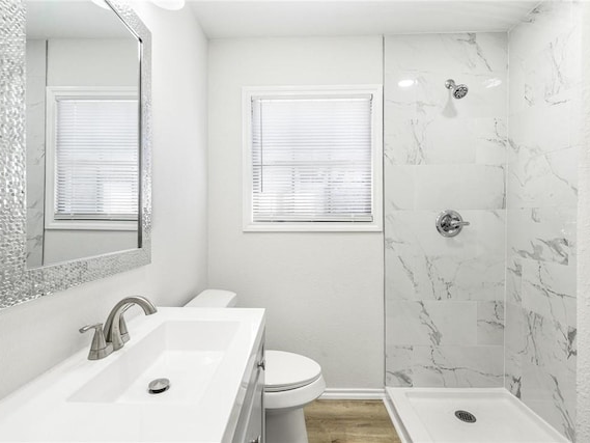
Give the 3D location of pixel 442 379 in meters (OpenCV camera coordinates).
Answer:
(0.99, 1.06, 2.27)

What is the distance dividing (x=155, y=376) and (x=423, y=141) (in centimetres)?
205

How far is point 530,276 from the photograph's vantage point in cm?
204

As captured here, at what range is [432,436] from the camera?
1.87 metres

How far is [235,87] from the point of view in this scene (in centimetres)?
227

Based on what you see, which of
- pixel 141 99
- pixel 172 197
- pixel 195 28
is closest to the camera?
pixel 141 99

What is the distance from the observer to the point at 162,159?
1.50 metres

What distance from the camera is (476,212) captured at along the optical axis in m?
2.24

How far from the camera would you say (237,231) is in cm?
228

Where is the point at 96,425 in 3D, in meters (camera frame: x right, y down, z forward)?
(-0.37, 0.38, 0.61)

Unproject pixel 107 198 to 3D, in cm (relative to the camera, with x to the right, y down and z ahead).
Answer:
(-63, -8, 109)

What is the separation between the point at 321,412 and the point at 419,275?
1.08 metres

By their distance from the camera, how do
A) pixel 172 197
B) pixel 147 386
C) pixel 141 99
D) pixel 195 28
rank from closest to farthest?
pixel 147 386
pixel 141 99
pixel 172 197
pixel 195 28

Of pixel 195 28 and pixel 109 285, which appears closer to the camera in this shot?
pixel 109 285

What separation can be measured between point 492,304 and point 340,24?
208cm

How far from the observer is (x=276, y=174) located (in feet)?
7.56

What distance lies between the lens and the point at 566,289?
5.84 ft

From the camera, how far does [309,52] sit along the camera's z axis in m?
2.26

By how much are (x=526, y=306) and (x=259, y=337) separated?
179cm

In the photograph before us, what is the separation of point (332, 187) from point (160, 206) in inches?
47.1

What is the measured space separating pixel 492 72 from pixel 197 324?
2385mm

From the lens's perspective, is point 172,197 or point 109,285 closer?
point 109,285

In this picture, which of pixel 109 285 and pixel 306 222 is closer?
pixel 109 285
